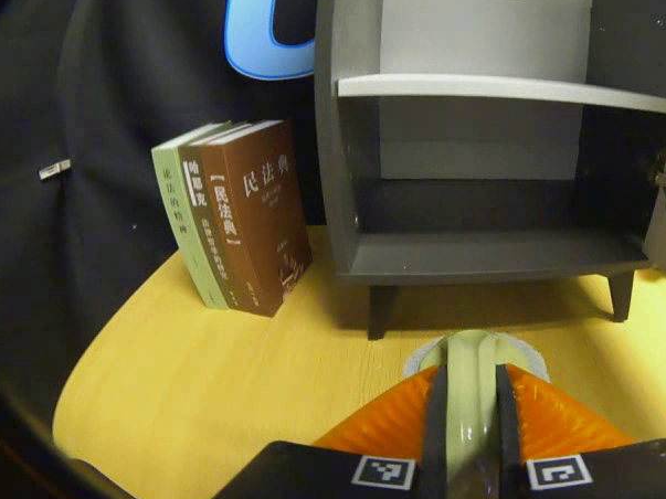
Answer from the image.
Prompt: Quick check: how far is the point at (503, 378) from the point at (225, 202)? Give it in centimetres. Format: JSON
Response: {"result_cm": 38.6}

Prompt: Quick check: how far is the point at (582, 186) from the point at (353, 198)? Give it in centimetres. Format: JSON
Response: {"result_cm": 38.5}

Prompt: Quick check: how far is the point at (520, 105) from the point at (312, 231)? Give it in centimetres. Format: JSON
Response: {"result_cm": 47.9}

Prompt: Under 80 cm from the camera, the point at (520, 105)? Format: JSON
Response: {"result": true}

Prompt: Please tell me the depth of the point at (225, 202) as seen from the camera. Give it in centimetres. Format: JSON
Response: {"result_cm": 42.8}

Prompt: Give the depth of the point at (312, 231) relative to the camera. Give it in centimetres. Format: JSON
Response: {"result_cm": 72.7}

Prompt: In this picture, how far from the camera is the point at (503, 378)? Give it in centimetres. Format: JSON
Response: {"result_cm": 11.9}

